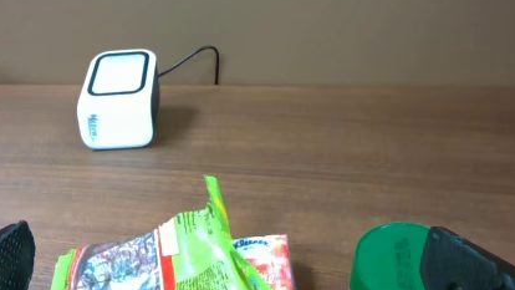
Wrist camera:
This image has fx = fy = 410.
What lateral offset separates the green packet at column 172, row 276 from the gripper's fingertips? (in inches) 1.5 in left
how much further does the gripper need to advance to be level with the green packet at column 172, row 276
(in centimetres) 12.4 cm
